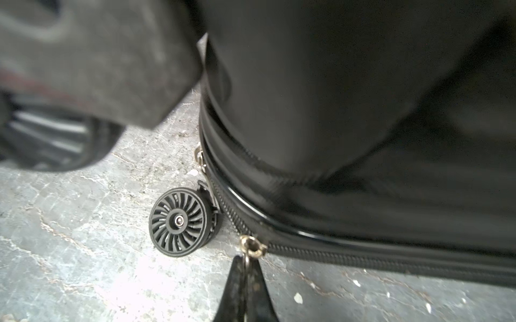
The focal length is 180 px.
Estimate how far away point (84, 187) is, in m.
0.211
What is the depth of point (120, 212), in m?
0.197
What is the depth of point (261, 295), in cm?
6.6
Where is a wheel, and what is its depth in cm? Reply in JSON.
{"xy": [181, 215], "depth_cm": 16.7}
